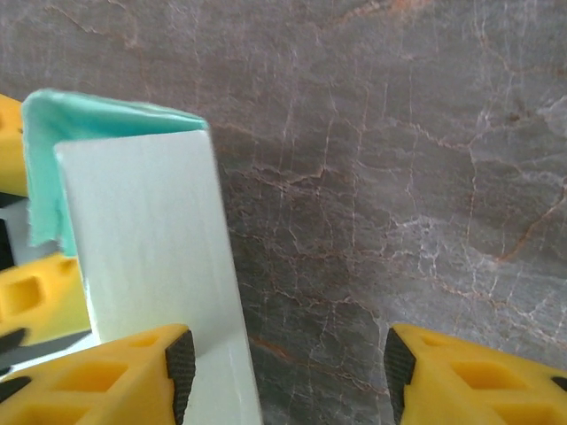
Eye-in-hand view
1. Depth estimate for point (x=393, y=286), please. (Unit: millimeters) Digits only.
145
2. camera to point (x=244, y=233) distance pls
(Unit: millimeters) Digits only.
179
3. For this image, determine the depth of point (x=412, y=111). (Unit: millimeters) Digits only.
133
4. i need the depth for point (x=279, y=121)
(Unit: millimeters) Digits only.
161
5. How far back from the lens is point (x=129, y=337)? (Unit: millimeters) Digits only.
81
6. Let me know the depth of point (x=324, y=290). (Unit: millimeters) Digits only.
161
